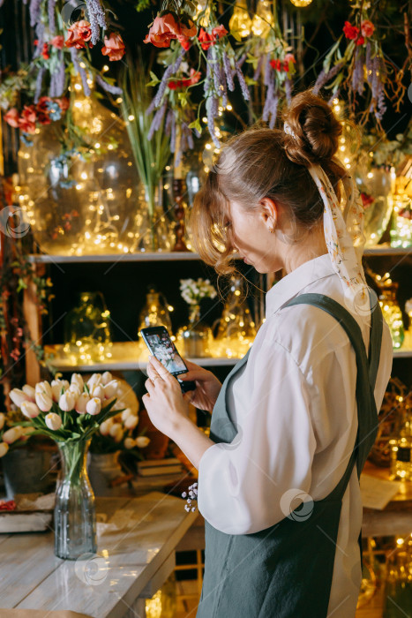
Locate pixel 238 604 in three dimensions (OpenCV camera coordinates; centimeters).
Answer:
(6, 51, 111)

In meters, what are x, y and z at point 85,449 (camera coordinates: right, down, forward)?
(-0.31, 0.37, 1.68)

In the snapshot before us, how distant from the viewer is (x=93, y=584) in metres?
1.47

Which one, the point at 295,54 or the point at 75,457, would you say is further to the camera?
the point at 295,54

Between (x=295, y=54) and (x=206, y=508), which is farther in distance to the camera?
(x=295, y=54)

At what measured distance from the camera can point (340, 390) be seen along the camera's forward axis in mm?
1022

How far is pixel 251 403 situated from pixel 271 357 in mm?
79

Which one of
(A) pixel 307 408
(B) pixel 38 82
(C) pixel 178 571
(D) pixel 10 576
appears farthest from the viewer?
(C) pixel 178 571

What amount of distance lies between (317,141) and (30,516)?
1257mm

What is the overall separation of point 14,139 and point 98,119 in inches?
11.6

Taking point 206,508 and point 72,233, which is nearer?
point 206,508

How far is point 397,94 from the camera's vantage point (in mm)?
2258

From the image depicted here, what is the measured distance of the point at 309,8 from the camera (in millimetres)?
2281

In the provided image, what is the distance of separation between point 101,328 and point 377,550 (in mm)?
1312

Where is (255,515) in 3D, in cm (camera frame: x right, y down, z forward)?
(8, 32, 100)

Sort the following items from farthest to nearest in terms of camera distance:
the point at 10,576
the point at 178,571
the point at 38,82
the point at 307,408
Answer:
the point at 178,571
the point at 38,82
the point at 10,576
the point at 307,408

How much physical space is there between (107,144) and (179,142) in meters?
0.25

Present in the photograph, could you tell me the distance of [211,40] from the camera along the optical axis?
1665 mm

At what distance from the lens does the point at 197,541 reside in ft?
6.82

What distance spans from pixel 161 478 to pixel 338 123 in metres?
1.47

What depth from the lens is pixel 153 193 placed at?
226cm

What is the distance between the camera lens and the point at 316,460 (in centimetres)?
105

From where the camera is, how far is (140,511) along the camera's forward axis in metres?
1.91
